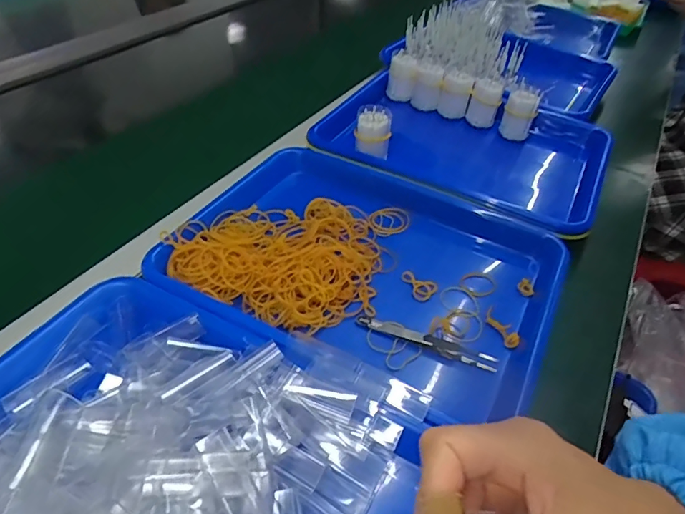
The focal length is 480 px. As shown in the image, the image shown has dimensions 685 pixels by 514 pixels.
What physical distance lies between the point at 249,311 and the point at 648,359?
0.836 m

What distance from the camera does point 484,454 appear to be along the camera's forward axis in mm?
199

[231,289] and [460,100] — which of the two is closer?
[231,289]

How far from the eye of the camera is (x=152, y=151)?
3.070ft

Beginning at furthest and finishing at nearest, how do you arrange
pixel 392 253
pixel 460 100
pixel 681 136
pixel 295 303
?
pixel 681 136 → pixel 460 100 → pixel 392 253 → pixel 295 303

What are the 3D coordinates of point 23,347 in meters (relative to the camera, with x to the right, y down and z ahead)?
(-0.226, 0.064, 0.345)

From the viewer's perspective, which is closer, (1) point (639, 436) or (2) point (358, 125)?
(1) point (639, 436)

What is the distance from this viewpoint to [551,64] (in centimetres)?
91.9

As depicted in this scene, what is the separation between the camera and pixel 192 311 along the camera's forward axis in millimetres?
381

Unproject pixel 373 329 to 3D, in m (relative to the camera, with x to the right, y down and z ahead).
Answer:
(0.026, 0.061, 0.403)

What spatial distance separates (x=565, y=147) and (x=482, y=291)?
0.330m

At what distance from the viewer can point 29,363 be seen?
1.122 feet

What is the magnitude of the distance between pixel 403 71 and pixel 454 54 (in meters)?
0.161

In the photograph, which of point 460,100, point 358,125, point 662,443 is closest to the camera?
point 662,443

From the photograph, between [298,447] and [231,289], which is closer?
[298,447]

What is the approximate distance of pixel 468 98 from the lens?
0.640m

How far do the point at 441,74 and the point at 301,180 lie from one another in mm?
245

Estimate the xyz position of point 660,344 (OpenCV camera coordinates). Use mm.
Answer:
(594, 164, 895)

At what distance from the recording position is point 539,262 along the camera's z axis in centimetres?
46.3

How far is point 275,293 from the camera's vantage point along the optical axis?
409mm

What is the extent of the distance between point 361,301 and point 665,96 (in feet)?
2.621

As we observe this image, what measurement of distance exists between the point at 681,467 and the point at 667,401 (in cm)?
86.6

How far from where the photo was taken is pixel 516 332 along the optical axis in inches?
16.03
